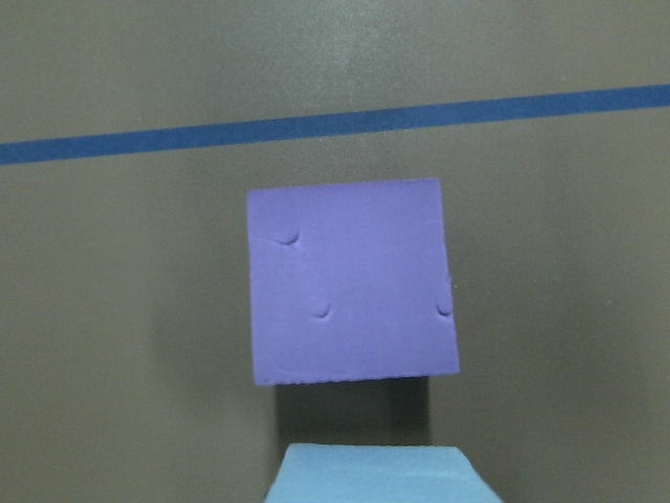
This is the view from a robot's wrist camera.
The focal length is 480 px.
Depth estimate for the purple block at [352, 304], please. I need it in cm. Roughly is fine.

From the viewpoint of this photo, the purple block at [352, 304] is 15 centimeters away.

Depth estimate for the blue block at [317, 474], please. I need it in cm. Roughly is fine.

From the viewpoint of this photo, the blue block at [317, 474] is 14 centimeters away.

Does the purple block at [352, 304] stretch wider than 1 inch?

Yes.

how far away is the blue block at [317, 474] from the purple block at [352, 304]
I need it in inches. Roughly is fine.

Going straight from the purple block at [352, 304] to the blue block at [317, 474] covers 2 inches.

